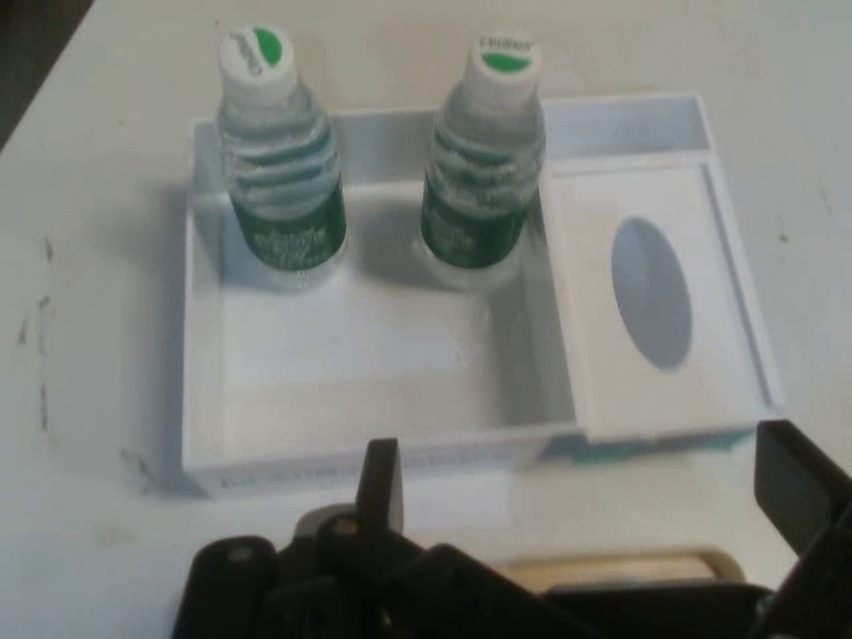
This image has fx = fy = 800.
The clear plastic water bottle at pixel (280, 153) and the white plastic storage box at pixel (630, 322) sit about 202 millimetres from each other.
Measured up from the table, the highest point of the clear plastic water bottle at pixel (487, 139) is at 191 millimetres.
